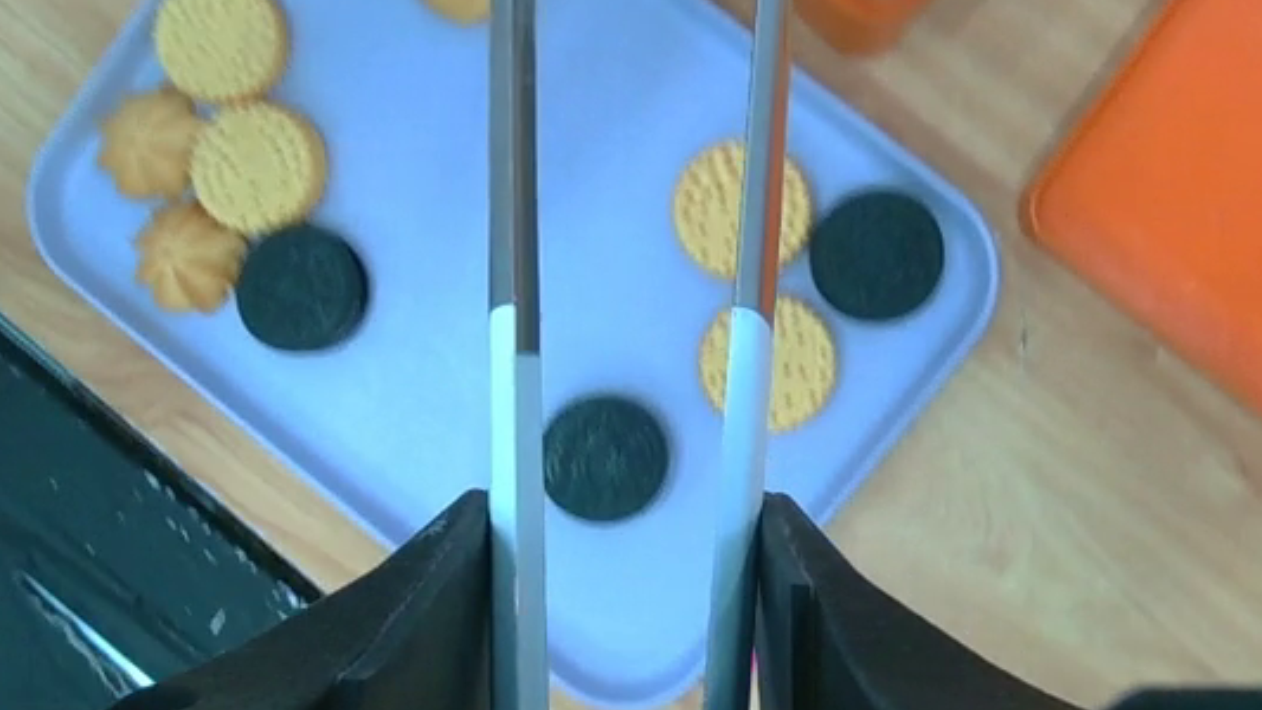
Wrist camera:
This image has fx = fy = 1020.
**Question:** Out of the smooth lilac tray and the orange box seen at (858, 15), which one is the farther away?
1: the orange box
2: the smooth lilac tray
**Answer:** 2

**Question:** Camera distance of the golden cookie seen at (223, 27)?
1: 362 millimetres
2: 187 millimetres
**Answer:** 1

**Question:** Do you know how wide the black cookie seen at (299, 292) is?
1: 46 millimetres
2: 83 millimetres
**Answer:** 1

